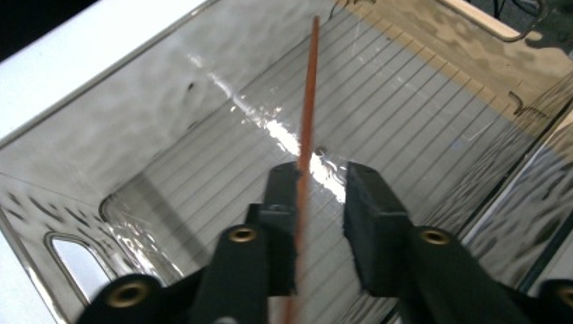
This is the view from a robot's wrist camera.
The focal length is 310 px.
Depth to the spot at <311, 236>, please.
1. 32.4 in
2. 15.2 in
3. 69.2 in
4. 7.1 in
4

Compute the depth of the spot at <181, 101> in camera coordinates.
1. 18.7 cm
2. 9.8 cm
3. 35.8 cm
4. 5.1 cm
1

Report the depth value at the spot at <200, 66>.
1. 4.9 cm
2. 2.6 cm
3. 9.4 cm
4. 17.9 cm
4

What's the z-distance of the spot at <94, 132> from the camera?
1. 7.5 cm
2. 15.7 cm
2

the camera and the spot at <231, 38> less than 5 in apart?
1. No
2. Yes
1

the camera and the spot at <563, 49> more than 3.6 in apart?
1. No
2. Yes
2

